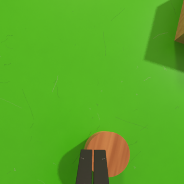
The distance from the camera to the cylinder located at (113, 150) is 171 millimetres.
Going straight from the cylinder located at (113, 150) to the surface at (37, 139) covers 62 millimetres.
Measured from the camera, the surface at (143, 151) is 195 millimetres away.
